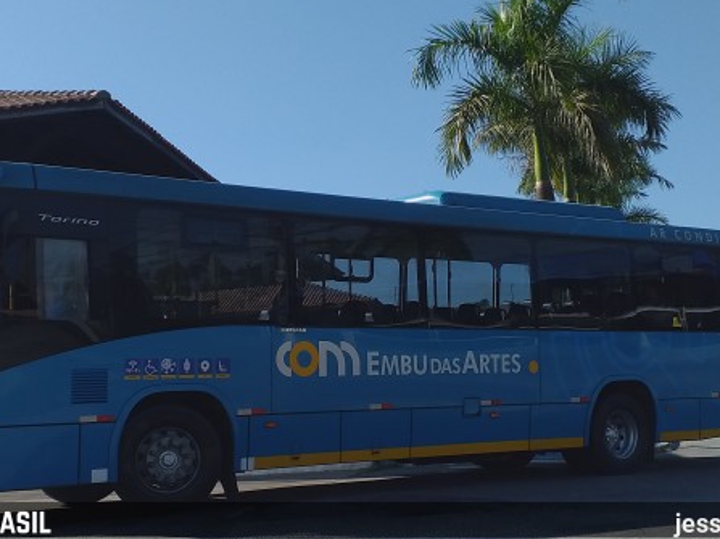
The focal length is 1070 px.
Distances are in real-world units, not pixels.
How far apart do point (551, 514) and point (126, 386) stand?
14.2 ft

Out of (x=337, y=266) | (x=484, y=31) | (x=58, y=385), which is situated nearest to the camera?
(x=58, y=385)

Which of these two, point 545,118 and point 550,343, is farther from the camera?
point 545,118

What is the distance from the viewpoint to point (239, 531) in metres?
9.46

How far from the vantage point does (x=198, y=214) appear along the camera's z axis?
10829 millimetres

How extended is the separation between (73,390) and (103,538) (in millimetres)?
1401

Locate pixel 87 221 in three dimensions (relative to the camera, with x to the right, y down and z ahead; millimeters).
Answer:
(-2579, -458, 10045)

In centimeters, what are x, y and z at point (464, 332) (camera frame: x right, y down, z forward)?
(125, 75, 1288)

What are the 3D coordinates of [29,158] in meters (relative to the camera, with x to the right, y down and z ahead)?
(-6.56, -2.21, 21.02)

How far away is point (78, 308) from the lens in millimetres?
9845

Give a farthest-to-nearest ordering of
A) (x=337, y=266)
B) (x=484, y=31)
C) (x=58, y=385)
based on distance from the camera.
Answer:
(x=484, y=31), (x=337, y=266), (x=58, y=385)

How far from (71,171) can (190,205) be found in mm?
1285

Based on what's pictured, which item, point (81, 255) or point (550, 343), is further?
point (550, 343)

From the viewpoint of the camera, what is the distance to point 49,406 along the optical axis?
9507 mm

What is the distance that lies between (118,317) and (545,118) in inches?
505

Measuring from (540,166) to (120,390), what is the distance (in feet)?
41.5

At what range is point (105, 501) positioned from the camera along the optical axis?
11.6m

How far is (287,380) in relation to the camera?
36.8 ft

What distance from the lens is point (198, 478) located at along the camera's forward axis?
412 inches

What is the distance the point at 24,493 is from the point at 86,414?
4113 mm

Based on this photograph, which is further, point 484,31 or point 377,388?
point 484,31

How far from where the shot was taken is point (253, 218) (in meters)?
11.2

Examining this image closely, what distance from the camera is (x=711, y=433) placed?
15.6 metres
